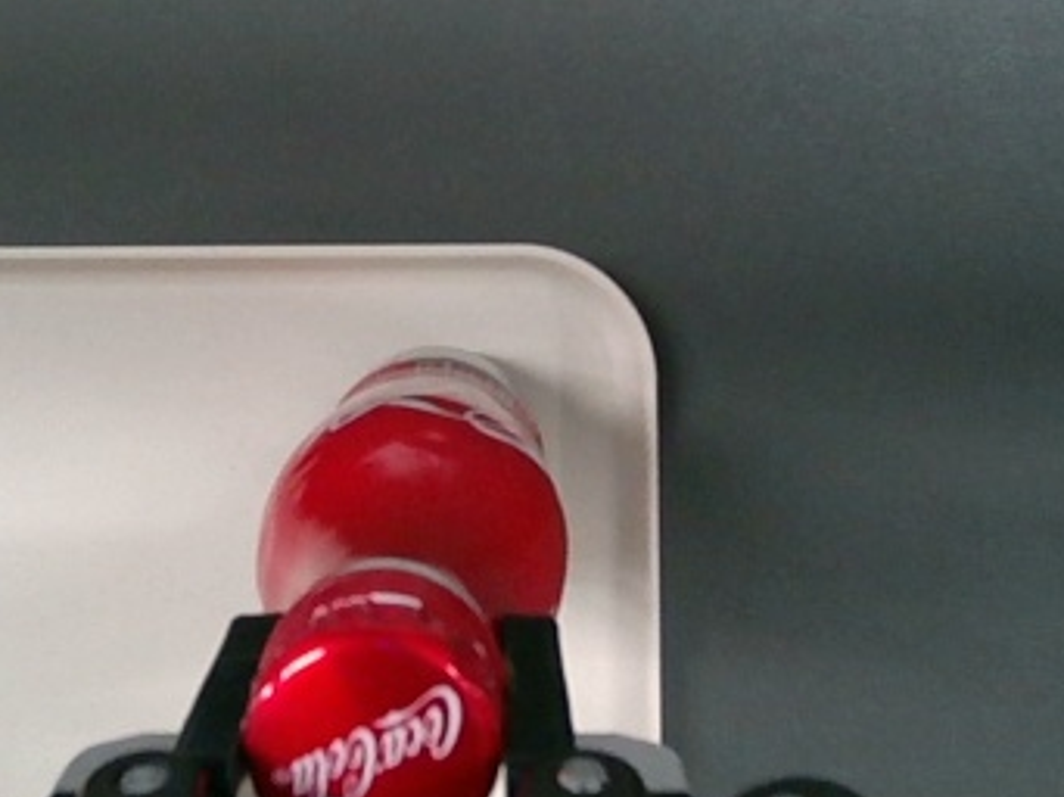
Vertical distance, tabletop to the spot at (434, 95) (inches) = 0.0
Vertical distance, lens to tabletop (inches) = 12.5
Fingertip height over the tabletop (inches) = 6.2
